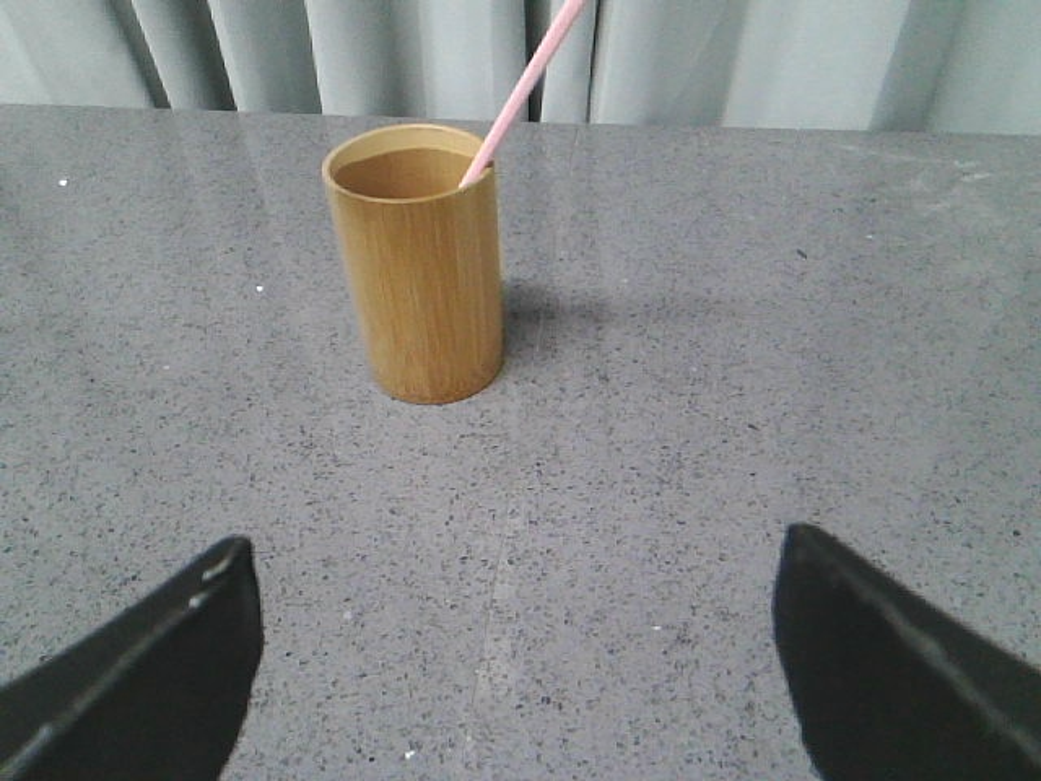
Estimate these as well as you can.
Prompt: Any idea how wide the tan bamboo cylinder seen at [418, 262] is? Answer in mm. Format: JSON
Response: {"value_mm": 75}

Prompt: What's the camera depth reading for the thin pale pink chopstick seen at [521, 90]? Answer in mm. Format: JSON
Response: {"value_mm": 352}

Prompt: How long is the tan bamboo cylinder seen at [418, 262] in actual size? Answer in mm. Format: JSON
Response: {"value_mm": 146}

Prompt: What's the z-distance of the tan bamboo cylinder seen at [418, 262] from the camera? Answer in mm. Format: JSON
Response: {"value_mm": 375}

